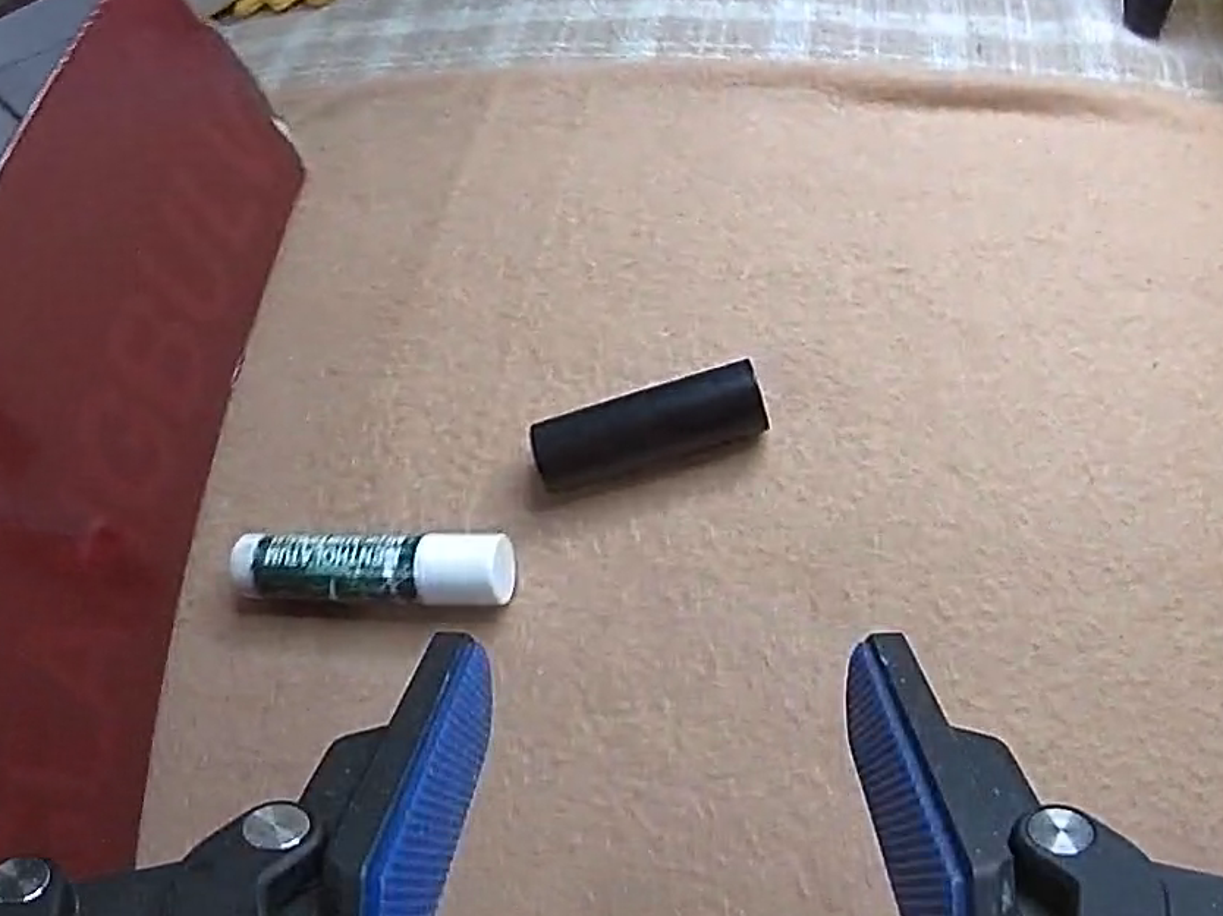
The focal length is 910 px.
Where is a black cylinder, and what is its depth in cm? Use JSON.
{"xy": [681, 418], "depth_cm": 19.5}
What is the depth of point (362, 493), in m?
0.22
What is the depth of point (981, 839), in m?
0.07
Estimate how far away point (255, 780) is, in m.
0.19
